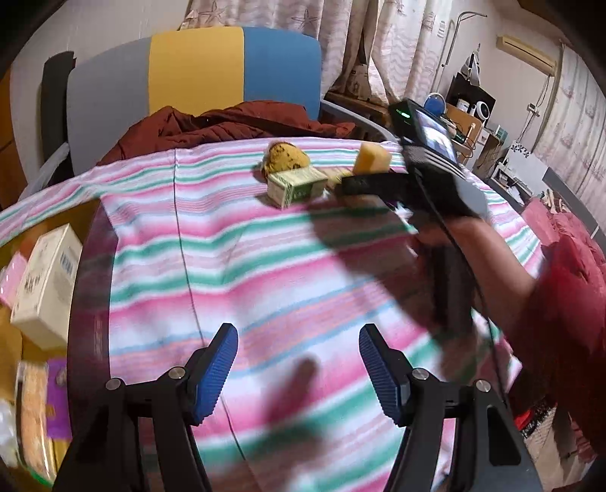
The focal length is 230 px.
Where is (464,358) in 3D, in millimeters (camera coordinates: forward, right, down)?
(160, 153, 86)

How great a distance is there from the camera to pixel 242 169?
1.005ft

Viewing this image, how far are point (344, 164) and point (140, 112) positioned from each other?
2.590 ft

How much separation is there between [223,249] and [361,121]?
81.7 centimetres

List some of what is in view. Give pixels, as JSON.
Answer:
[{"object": "golden tray", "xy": [57, 215]}, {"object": "white box", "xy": [46, 280]}]

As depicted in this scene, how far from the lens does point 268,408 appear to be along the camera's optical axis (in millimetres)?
126

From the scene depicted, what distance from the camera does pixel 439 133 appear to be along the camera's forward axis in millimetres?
174

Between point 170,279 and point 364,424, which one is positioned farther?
point 170,279

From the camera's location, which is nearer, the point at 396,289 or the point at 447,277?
the point at 447,277

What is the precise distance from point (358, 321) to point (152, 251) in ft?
0.632

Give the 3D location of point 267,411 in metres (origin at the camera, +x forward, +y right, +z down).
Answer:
(0.124, -0.019, 0.093)

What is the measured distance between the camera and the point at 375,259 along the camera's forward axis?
22.5 centimetres

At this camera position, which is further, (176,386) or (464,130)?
(464,130)

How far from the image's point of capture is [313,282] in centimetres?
19.4

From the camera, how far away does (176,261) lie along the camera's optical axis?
0.185 metres

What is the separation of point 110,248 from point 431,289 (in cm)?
32.1

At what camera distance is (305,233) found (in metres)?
0.234

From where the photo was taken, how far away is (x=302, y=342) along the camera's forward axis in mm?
158
